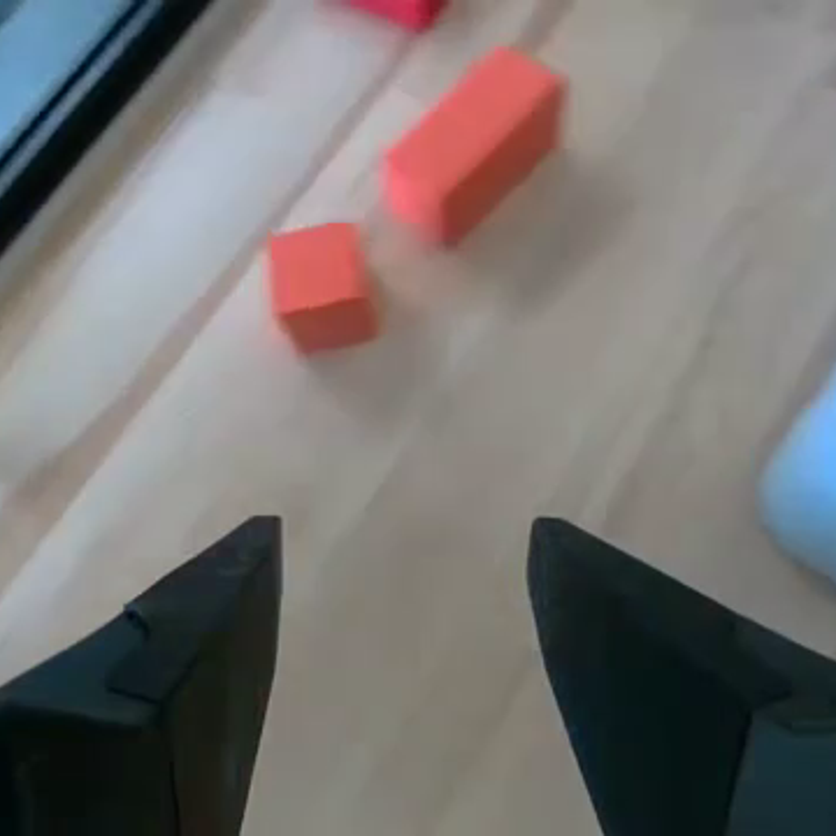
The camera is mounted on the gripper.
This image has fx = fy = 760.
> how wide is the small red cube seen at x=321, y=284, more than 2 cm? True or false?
true
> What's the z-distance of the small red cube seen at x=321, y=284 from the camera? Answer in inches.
9.4 in
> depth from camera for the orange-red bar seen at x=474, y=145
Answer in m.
0.247 m
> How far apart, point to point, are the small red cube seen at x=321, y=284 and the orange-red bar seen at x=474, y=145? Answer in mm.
70 mm
